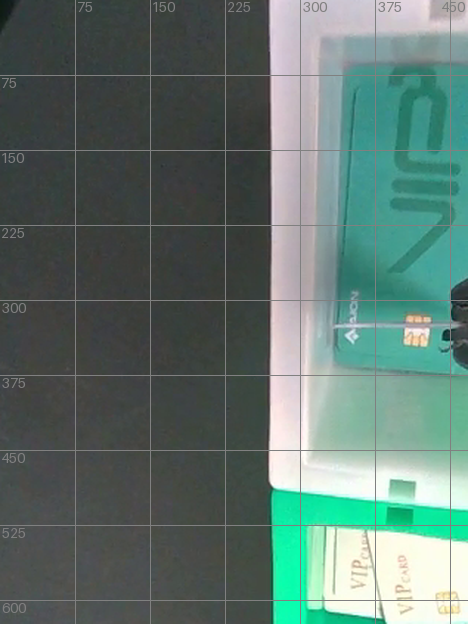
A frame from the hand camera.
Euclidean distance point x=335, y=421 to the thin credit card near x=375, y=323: 1.8 in.
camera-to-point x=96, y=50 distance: 8.2 in.
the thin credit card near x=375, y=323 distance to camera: 7.7 in.
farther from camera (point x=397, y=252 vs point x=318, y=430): Point x=397, y=252.
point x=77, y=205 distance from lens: 9.1 in.
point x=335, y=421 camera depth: 6.4 in.
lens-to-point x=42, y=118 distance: 8.8 in.
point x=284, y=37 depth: 4.8 in.
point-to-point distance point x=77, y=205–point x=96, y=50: 2.2 in.
